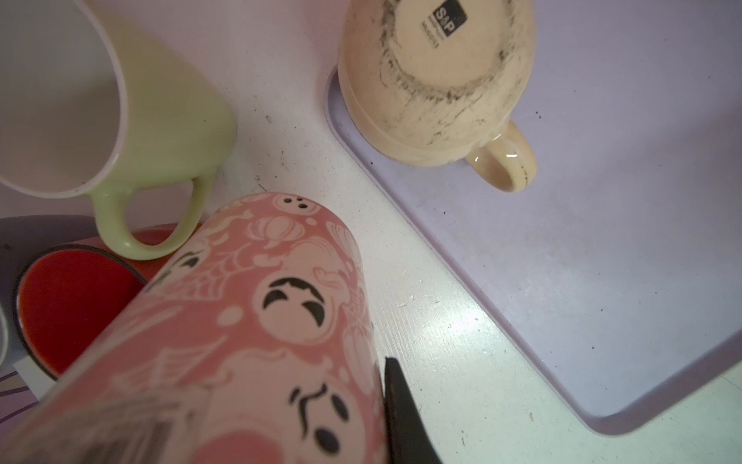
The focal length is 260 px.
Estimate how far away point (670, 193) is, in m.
0.198
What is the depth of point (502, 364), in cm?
23.5
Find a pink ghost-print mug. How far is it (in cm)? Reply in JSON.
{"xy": [238, 326], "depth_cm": 5.5}
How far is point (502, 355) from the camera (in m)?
0.233
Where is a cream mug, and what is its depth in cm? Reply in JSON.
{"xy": [436, 63], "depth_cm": 10.8}
